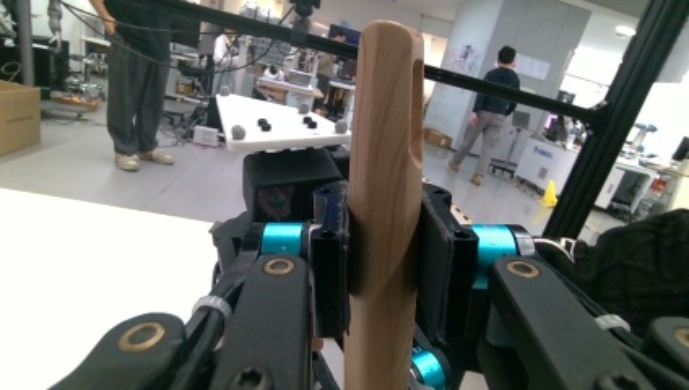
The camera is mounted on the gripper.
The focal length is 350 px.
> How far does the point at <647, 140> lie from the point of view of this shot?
3.85 metres.
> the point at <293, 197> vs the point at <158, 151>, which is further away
The point at <158, 151>.
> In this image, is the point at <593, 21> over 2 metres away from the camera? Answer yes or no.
Yes.
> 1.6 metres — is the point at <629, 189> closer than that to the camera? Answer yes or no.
No.
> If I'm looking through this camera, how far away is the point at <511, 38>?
4.54 metres.
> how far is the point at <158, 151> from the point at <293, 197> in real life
2.64 metres.
